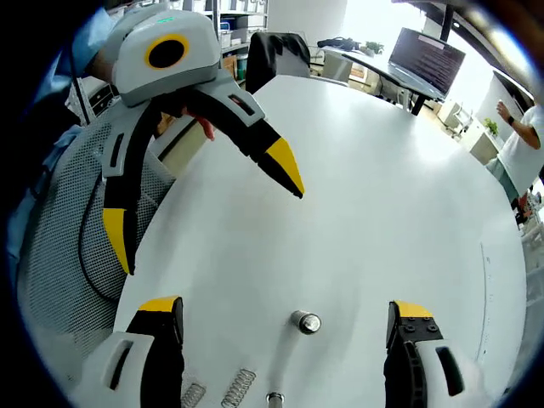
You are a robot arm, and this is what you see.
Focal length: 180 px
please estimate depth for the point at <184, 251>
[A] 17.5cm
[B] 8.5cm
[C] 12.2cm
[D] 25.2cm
A
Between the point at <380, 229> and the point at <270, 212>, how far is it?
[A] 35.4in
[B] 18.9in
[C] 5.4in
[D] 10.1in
C
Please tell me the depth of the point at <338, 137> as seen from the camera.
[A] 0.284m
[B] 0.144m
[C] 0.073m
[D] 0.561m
A
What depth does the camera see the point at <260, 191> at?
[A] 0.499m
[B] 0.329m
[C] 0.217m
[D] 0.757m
C
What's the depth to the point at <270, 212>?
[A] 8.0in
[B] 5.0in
A
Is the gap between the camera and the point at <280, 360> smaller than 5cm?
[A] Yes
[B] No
B
